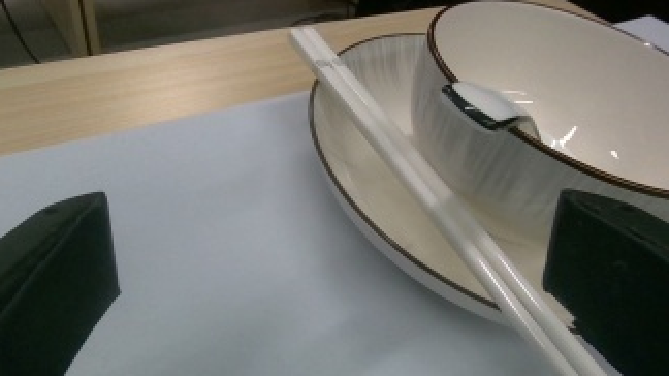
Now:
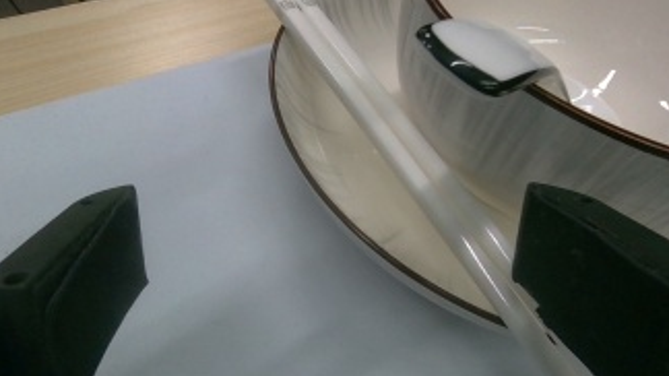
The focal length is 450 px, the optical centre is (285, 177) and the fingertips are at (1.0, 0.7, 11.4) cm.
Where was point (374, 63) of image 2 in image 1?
[385, 113]
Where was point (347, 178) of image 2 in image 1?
[367, 204]
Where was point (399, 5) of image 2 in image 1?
[412, 67]
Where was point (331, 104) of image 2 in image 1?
[354, 143]
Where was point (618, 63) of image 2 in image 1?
[579, 120]
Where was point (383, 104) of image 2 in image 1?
[400, 142]
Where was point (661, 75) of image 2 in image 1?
[611, 132]
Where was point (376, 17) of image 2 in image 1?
[386, 76]
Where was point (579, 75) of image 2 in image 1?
[549, 129]
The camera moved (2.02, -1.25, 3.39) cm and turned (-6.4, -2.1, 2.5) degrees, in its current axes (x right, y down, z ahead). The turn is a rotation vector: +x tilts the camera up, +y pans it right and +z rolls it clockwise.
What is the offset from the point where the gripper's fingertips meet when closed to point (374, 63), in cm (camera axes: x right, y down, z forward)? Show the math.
Match in image 1: (385, 113)
Lens distortion: small
Without the rotation = (385, 113) rotated by (6.4, 2.1, -2.5) degrees = (401, 55)
Parallax in x = 401 - 374 = 27 px
Pixels from centre = 401 - 285 = 116 px
Depth = (focal length * move right - pixels from centre * move ahead) / parallax = (450 * 2.02 - 116 * 3.39) / 27 = (909 - 393.24) / 27 = 515.76 / 27 = 19.1 cm
Right of the camera = (x - centre x) * depth / focal length = (374 - 285) * 19.1 / 450 = 3.8 cm
Down from the camera = (y - centre y) * depth / focal length = (63 - 177) * 19.1 / 450 = -4.8 cm
Offset = (right, down, depth) - fingertips = (3.8, -4.8, 19.1) - (1.0, 0.7, 11.4) = (2.8, -5.5, 7.7) cm
Would closing now pinch that exact spot? no
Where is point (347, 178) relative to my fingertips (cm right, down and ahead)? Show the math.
Match in image 1: (367, 204)
Lens distortion: small
Without the rotation = (367, 204) rotated by (6.4, 2.1, -2.5) degrees = (384, 150)
Parallax in x = 384 - 347 = 37 px
Pixels from centre = 384 - 285 = 99 px
Depth = (focal length * move right - pixels from centre * move ahead) / parallax = (450 * 2.02 - 99 * 3.39) / 37 = (909 - 335.61) / 37 = 573.39 / 37 = 15.5 cm
Right of the camera = (x - centre x) * depth / focal length = (347 - 285) * 15.5 / 450 = 2.1 cm
Down from the camera = (y - centre y) * depth / focal length = (178 - 177) * 15.5 / 450 = 0.0 cm
Offset = (right, down, depth) - fingertips = (2.1, 0.0, 15.5) - (1.0, 0.7, 11.4) = (1.1, -0.7, 4.1) cm
Would closing now pinch that exact spot? no
